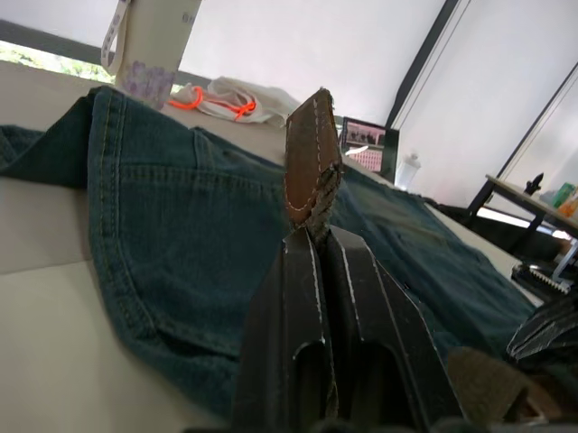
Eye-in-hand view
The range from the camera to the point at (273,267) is 73 millimeters.
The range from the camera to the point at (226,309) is 206 millimeters.
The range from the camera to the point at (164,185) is 250 millimeters.
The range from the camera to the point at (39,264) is 187 millimeters.
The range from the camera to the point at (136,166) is 244 millimeters.
